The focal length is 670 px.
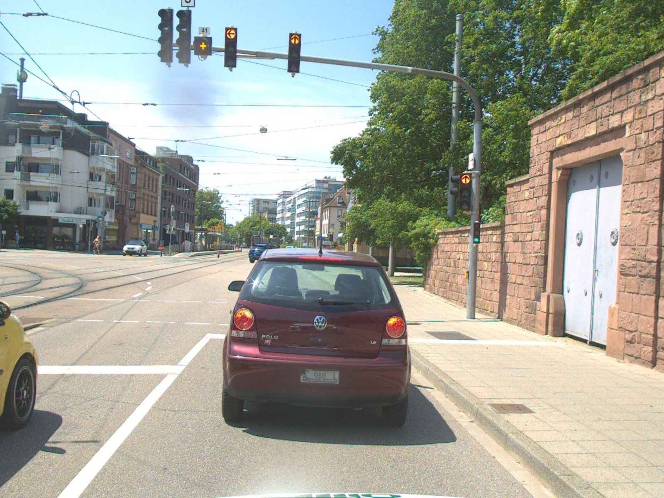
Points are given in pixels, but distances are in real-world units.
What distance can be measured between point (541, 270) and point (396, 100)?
13.0 m

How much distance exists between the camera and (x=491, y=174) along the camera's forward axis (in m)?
22.4

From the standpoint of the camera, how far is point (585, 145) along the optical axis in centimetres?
1118

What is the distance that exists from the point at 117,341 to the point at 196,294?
937 centimetres

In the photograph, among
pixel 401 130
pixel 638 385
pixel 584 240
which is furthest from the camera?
pixel 401 130

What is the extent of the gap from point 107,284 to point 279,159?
1439 inches

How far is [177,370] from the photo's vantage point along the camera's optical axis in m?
7.84

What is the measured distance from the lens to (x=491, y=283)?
16.0 meters

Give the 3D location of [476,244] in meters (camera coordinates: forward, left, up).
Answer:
(17.47, -3.73, 0.12)

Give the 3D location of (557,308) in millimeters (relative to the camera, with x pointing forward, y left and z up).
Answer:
(12103, -4019, -1013)

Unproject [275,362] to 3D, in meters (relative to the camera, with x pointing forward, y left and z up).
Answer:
(5.27, 0.45, -0.86)

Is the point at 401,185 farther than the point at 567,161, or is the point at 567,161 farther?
the point at 401,185

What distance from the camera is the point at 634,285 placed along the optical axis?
9.23 metres

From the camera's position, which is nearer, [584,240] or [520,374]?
[520,374]

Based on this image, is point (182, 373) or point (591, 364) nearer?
point (182, 373)

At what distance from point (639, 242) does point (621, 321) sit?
43.8 inches

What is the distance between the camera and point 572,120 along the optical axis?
37.6 ft

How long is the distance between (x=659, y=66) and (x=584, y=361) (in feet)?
12.5

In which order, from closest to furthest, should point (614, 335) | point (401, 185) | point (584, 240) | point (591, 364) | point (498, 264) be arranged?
point (591, 364), point (614, 335), point (584, 240), point (498, 264), point (401, 185)

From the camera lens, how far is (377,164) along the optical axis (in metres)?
26.5

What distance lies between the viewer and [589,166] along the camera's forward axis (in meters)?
11.5

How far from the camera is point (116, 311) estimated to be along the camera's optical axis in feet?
46.4

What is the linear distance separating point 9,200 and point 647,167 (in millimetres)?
71335
